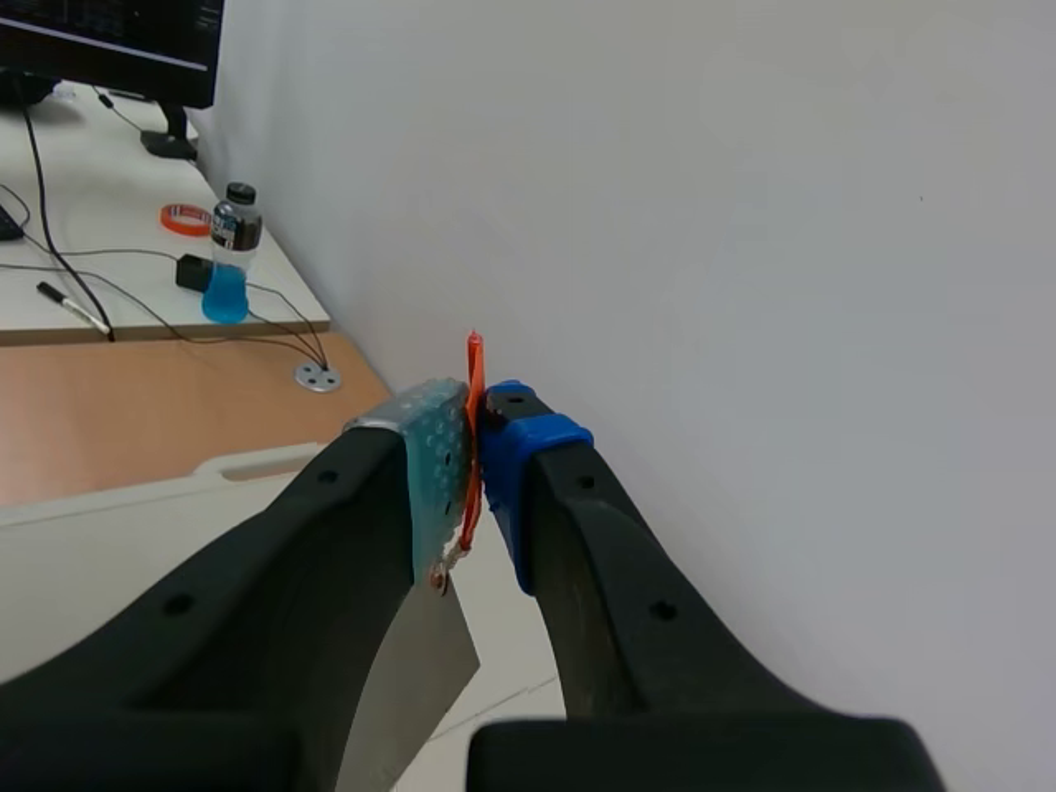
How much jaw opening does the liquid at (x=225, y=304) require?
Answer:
6.3 cm
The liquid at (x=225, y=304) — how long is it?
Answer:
9.4 cm
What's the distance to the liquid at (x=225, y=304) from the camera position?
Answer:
104.6 cm
